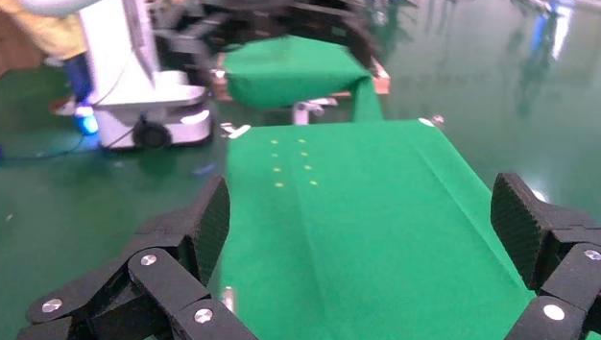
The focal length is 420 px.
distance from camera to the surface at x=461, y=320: 60.0 cm
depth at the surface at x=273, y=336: 60.5 cm
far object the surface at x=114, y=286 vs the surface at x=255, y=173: the surface at x=255, y=173
